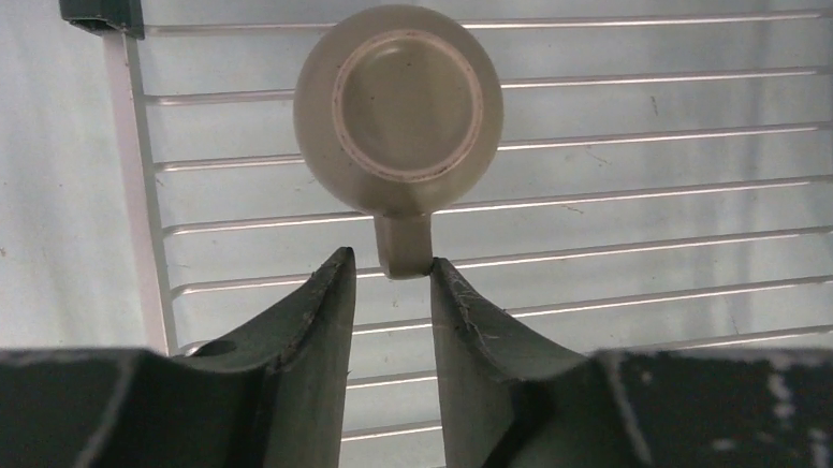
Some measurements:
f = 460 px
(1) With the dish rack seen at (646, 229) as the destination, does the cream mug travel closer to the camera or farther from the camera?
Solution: farther
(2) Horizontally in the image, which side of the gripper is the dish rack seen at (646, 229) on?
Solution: right
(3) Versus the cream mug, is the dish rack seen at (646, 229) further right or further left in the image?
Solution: right
